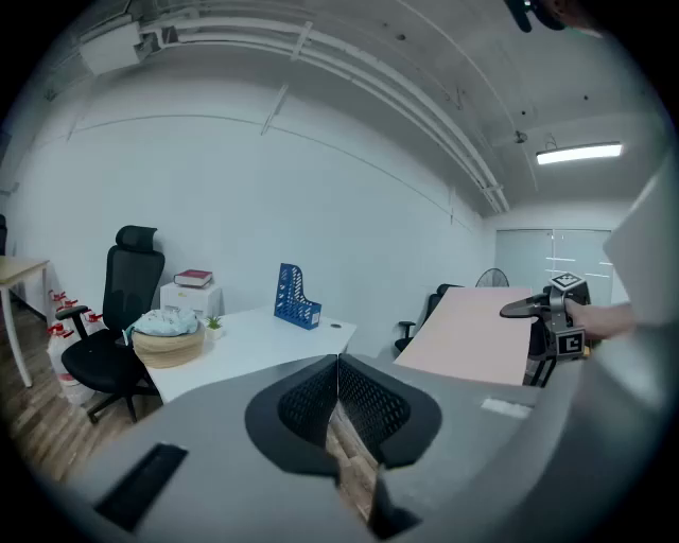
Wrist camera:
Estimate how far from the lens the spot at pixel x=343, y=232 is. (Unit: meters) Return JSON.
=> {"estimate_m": 1.36}
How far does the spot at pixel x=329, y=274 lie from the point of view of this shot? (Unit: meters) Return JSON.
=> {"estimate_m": 1.34}
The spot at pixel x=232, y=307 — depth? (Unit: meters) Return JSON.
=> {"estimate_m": 1.06}
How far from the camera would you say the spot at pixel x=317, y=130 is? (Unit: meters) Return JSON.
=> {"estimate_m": 1.17}
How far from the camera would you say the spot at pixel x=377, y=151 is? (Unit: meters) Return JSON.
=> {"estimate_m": 1.43}
